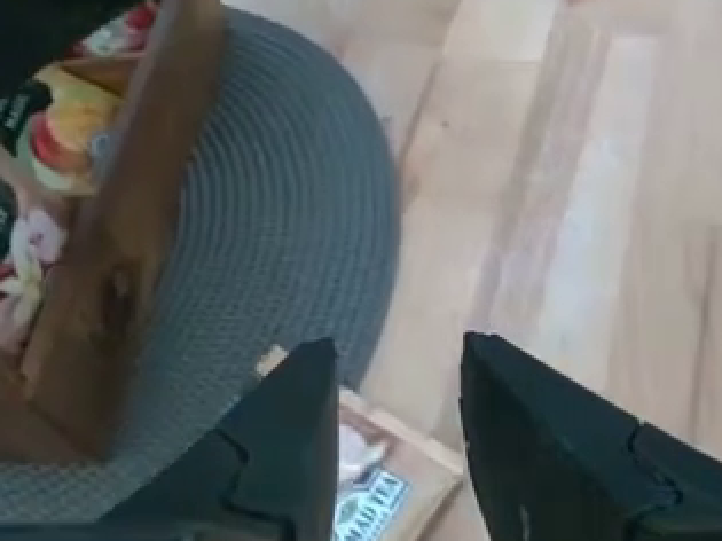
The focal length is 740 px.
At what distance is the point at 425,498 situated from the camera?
0.230m

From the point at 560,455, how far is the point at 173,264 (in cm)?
24.8

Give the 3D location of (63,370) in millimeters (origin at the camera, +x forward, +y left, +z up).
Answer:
(236, 96, -32)

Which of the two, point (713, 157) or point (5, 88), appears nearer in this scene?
point (5, 88)

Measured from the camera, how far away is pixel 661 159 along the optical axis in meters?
0.280

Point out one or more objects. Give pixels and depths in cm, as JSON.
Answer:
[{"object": "beige tea packet", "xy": [365, 491], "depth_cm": 23.3}]

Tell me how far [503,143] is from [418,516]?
5.93 inches

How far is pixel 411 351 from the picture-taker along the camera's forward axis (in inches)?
10.09

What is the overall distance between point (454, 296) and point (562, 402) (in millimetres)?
183

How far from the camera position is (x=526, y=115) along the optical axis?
0.308 metres

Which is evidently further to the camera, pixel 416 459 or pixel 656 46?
pixel 656 46

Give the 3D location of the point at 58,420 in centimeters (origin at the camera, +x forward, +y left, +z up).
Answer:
(23.7, 9.8, -4.8)

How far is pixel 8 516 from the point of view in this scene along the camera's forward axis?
25.6 centimetres

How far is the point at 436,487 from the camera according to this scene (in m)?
0.231

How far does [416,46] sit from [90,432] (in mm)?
222

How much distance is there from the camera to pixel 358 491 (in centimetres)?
23.3

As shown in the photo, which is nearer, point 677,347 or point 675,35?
point 677,347

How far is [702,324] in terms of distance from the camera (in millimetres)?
240
